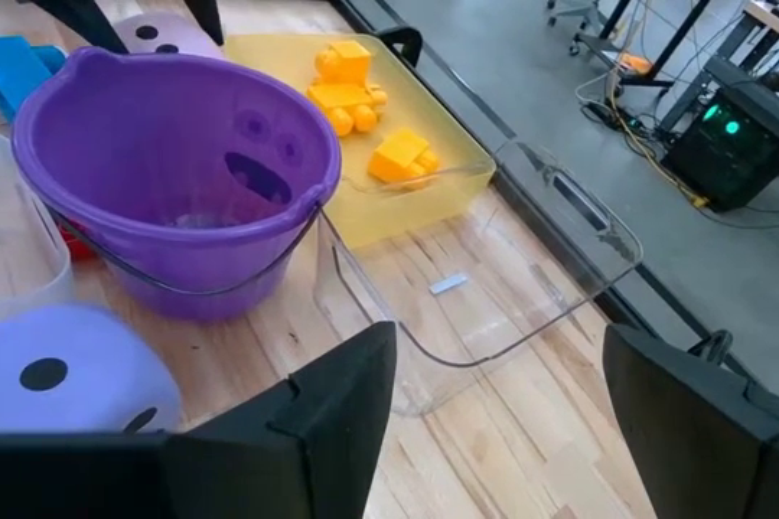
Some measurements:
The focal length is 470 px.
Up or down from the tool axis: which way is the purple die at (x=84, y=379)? down
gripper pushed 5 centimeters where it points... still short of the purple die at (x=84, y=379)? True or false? true
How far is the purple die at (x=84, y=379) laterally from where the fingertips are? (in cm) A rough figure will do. left by 19 centimeters
